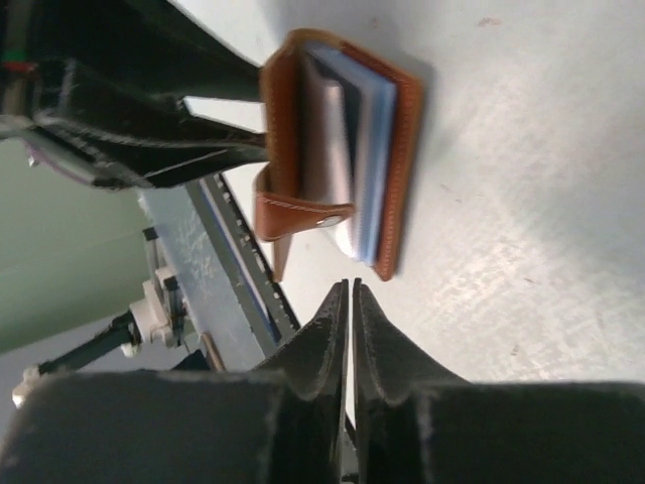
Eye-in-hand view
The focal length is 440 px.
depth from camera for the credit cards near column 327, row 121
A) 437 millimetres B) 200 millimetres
B
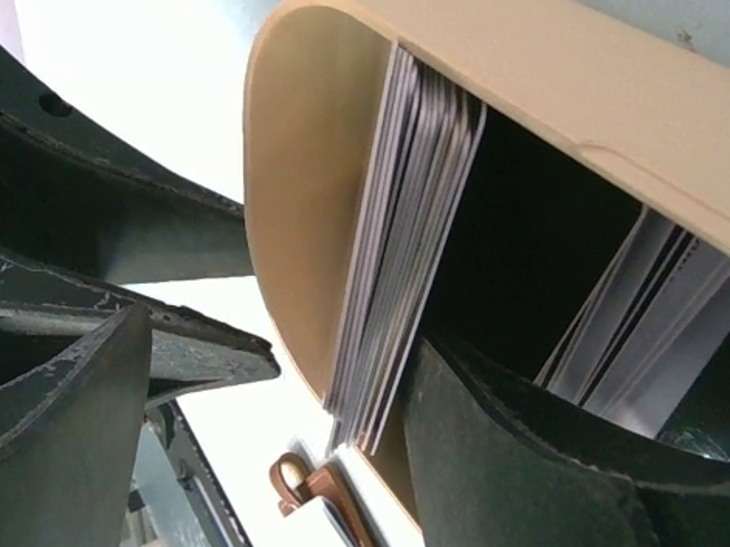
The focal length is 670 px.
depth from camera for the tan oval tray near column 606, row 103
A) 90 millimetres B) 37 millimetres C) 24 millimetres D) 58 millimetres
A
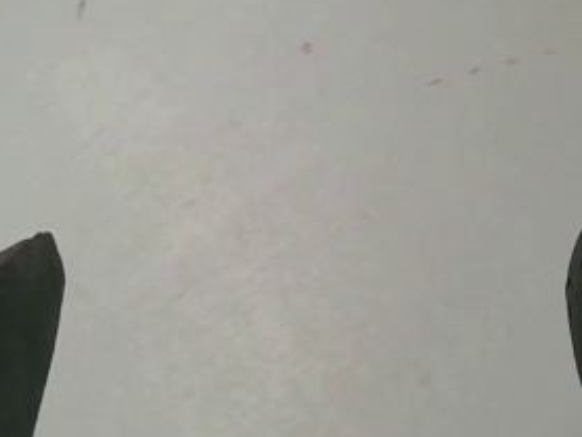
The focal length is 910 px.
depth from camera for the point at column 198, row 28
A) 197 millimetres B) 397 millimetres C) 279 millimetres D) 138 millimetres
B
